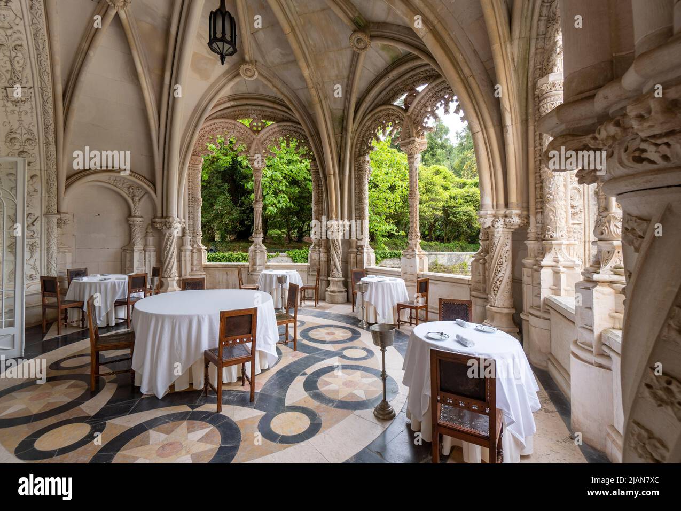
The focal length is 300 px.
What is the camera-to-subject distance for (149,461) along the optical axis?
207 cm

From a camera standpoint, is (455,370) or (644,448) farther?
(455,370)

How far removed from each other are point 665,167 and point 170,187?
334 inches

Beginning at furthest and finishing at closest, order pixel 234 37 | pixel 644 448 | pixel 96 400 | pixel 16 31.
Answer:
1. pixel 16 31
2. pixel 234 37
3. pixel 96 400
4. pixel 644 448

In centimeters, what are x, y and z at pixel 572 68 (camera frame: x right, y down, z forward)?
(96, -78, 124)

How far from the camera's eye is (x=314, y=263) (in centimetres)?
861

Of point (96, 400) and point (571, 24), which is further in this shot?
point (96, 400)

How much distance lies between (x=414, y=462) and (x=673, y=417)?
158 cm

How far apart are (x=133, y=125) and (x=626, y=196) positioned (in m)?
8.97

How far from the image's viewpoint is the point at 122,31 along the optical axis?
624 cm

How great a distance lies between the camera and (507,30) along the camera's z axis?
376 cm

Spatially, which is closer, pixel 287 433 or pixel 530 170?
pixel 287 433

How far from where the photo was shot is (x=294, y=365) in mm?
3842

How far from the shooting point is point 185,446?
2242 mm

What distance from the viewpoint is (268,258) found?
1402 centimetres

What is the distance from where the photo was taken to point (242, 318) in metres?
2.85

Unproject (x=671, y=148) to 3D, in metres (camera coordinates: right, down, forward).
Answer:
(0.91, -0.30, 0.83)

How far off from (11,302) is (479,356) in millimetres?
6050

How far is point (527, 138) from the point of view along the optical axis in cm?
399

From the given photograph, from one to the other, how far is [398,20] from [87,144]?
7.04 m

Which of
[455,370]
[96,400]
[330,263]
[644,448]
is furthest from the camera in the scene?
[330,263]

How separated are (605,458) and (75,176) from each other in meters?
9.31

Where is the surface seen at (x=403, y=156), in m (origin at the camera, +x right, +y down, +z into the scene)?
(3.13, -4.91, 14.92)
